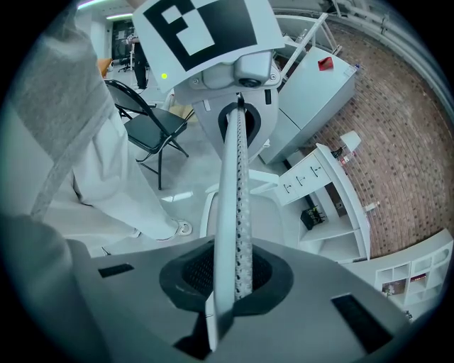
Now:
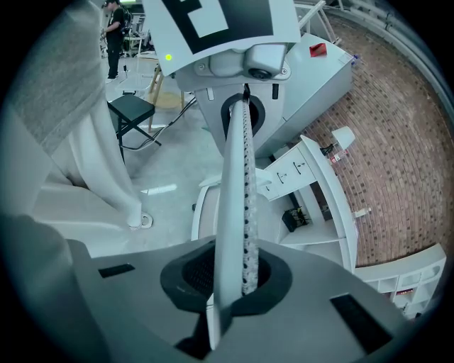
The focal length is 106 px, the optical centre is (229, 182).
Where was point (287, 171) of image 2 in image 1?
[305, 174]
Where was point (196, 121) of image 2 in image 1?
hidden
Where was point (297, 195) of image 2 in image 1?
[312, 195]
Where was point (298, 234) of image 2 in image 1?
[315, 231]
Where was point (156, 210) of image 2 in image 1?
[193, 218]
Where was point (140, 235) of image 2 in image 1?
[179, 242]
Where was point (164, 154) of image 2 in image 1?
[193, 164]
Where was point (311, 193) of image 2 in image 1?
[325, 193]
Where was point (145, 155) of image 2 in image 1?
[175, 166]
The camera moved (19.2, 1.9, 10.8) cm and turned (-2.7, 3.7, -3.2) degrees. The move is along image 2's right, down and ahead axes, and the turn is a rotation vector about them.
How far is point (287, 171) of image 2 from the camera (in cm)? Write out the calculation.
Same point in image 1: (305, 174)
Lens distortion: too large to triangulate
Depth ≈ 86.0 cm
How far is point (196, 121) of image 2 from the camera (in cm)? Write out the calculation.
Same point in image 1: hidden, so can't triangulate
Depth ≈ 127.4 cm
